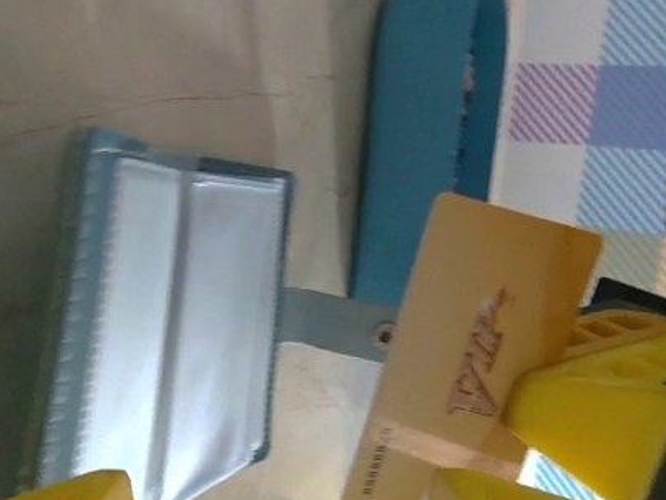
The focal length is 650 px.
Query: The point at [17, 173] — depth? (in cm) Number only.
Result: 12.5
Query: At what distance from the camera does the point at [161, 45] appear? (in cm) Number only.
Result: 16.1
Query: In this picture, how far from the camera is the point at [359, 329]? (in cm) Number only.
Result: 24.0
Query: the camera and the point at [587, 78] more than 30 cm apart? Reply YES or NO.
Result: YES
